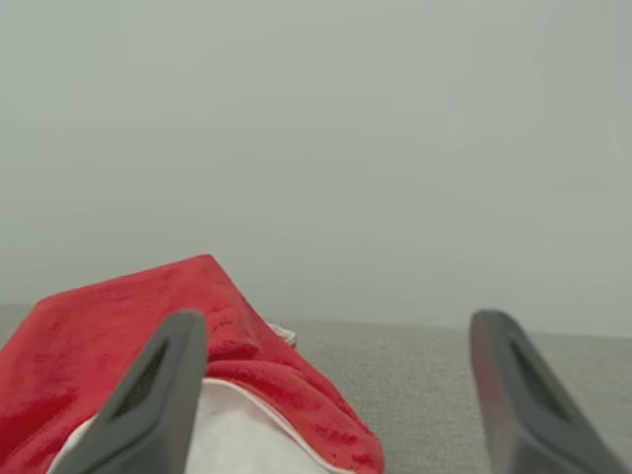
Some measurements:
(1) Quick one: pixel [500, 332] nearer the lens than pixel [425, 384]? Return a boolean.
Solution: true
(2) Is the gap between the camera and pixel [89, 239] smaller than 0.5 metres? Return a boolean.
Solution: false
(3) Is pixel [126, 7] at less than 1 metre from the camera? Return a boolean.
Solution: true
